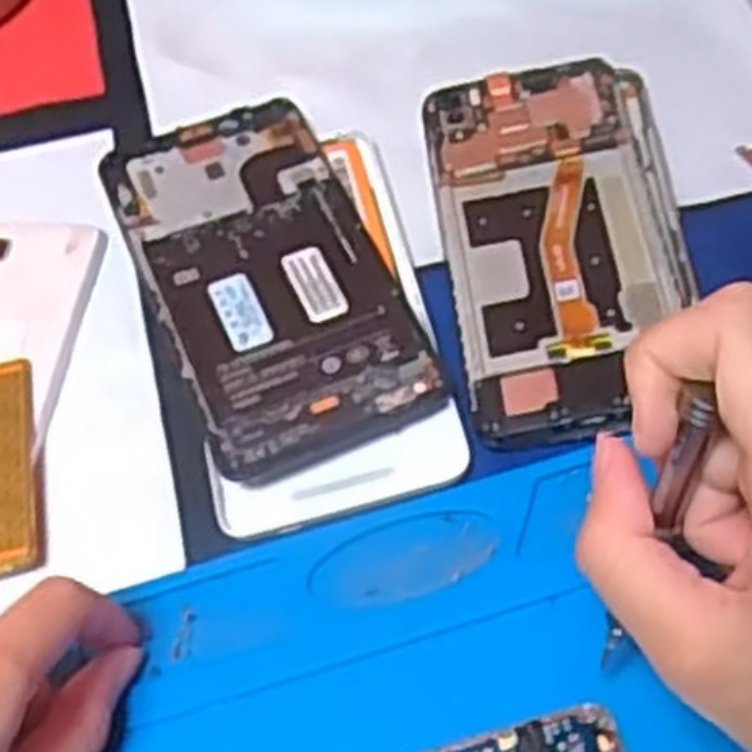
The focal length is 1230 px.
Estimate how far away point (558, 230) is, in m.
0.404
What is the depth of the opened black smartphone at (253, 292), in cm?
41.1
